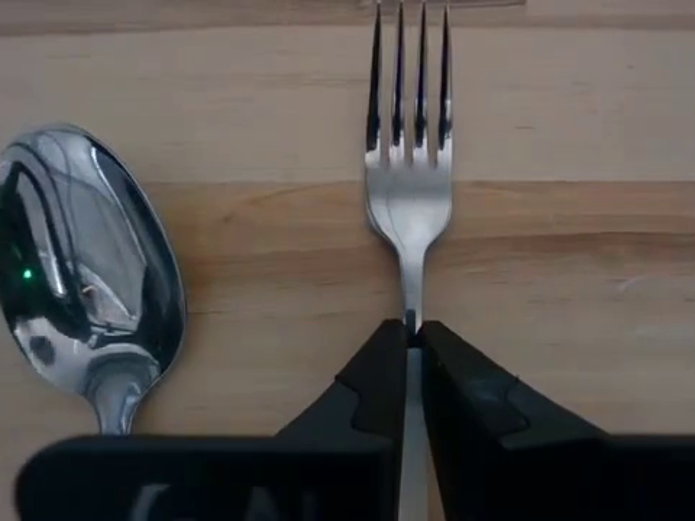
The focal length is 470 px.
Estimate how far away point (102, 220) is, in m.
0.094
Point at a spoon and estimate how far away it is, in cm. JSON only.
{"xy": [90, 294], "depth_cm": 9.5}
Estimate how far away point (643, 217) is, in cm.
10.8
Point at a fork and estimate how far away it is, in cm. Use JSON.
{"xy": [409, 187], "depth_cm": 10.9}
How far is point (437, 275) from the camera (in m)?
0.107
